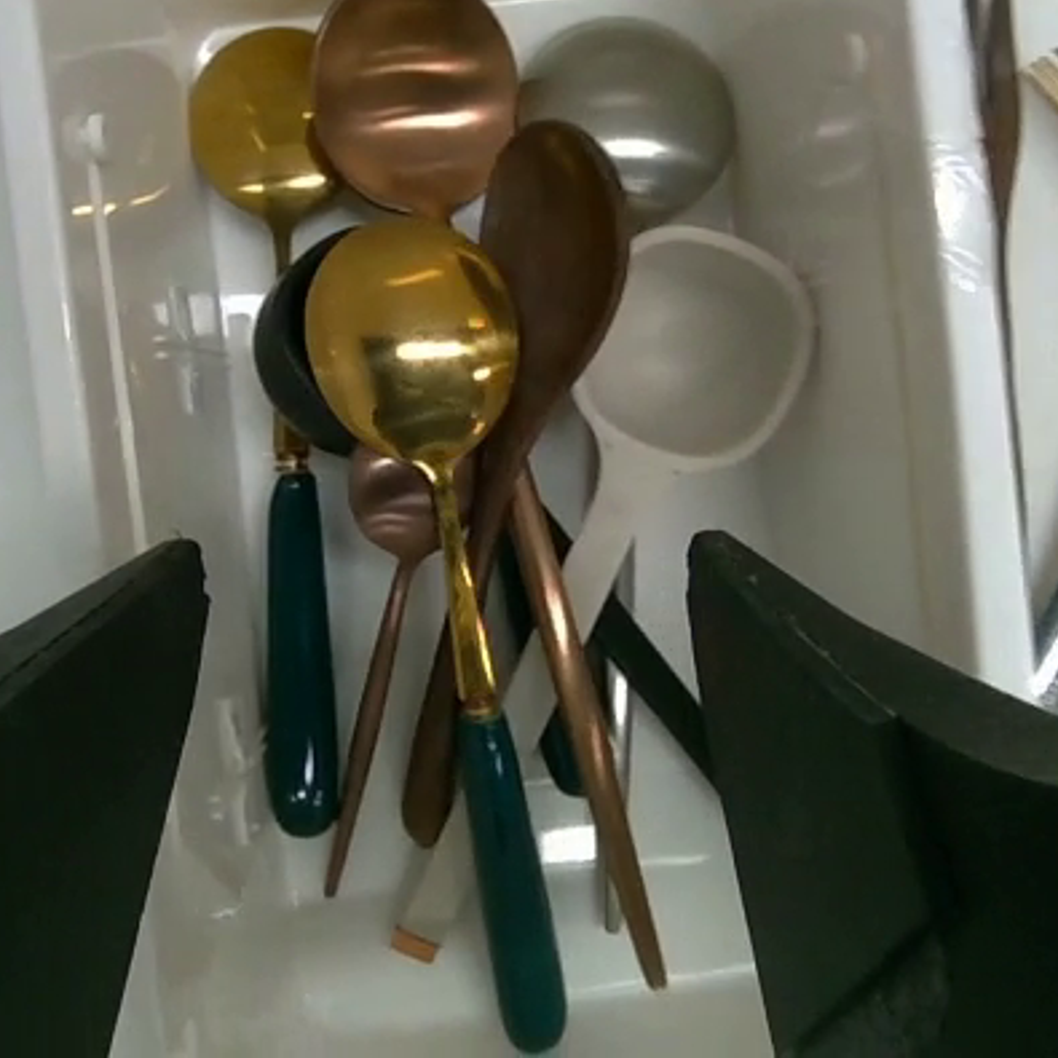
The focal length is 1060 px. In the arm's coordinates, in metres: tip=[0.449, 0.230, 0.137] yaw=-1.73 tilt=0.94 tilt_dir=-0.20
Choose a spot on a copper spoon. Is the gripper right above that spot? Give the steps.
Copper spoon: pixel (384, 488)
Spot straight below the gripper: (440, 540)
Error right in the picture: about -0.011 m
Error up in the picture: about 0.010 m
Picture right, in the arm's axes = (cos(yaw), sin(yaw)) = (cos(-1.73), sin(-1.73)) = (-0.159, -0.987)
Picture up, in the arm's axes = (-sin(yaw), cos(yaw)) = (0.987, -0.159)
Move = error right * picture right + error up * picture up = -0.011 * (-0.159, -0.987) + 0.010 * (0.987, -0.159) = (0.012, 0.009) m
Target = tip + move = (0.449, 0.230) + (0.012, 0.009) = (0.461, 0.239) m
Distance to move = sqrt(0.012^2 + 0.009^2) = 0.015 m
Lined up (within 0.02 m)? 0.015 < 0.02, so yes
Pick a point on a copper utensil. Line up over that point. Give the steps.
Copper utensil: pixel (413, 81)
Spot straight below the gripper: (440, 540)
Error right in the picture: about -0.005 m
Error up in the picture: about 0.093 m
Picture right, in the arm's axes = (cos(yaw), sin(yaw)) = (cos(-1.73), sin(-1.73)) = (-0.159, -0.987)
Picture up, in the arm's axes = (-sin(yaw), cos(yaw)) = (0.987, -0.159)
Move = error right * picture right + error up * picture up = -0.005 * (-0.159, -0.987) + 0.093 * (0.987, -0.159) = (0.093, -0.010) m
Target = tip + move = (0.449, 0.230) + (0.093, -0.010) = (0.542, 0.220) m
Distance to move = sqrt(0.093^2 + (-0.010)^2) = 0.094 m
Lined up to begin with (within 0.02 m)? 0.094 >= 0.02, so no
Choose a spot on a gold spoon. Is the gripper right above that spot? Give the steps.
Gold spoon: pixel (408, 314)
Spot straight below the gripper: (440, 540)
Error right in the picture: about -0.006 m
Error up in the picture: about 0.044 m
Picture right, in the arm's axes = (cos(yaw), sin(yaw)) = (cos(-1.73), sin(-1.73)) = (-0.159, -0.987)
Picture up, in the arm's axes = (-sin(yaw), cos(yaw)) = (0.987, -0.159)
Move = error right * picture right + error up * picture up = -0.006 * (-0.159, -0.987) + 0.044 * (0.987, -0.159) = (0.044, -0.001) m
Target = tip + move = (0.449, 0.230) + (0.044, -0.001) = (0.493, 0.229) m
Distance to move = sqrt(0.044^2 + (-0.001)^2) = 0.044 m
Lined up (within 0.02 m)? 0.044 >= 0.02, so no
